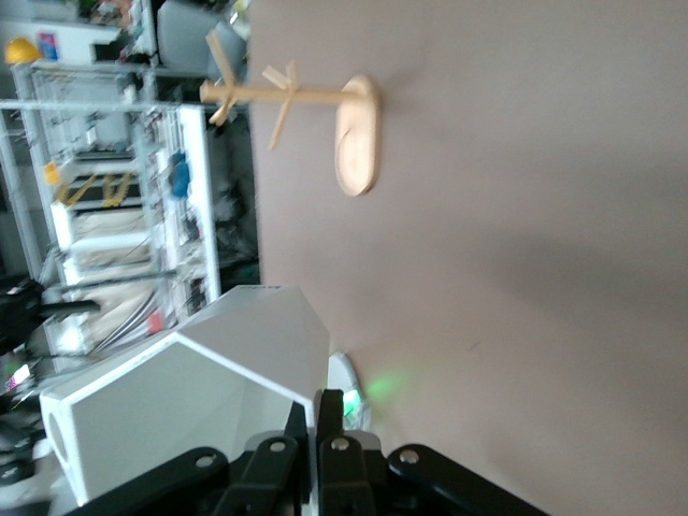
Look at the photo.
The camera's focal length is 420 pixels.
Work out whether the spot at pixel column 565, row 310 or the rack seen at column 318, row 96 is the more distant one. Answer in a sentence. Answer: Between the spot at pixel column 565, row 310 and the rack seen at column 318, row 96, the one lying at greater depth is the rack seen at column 318, row 96.
For this image, determine the depth of the spot at pixel column 228, row 493. Answer in a sentence. Answer: The distance between the lens and the spot at pixel column 228, row 493 is 3.6 inches.
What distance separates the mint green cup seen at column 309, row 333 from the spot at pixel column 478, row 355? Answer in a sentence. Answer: I don't see a mint green cup.
Now find how far the spot at pixel column 403, row 122 is from the spot at pixel column 503, row 385. Answer in a sentence. Answer: From the spot at pixel column 503, row 385 to the spot at pixel column 403, row 122 it is 17.9 inches.
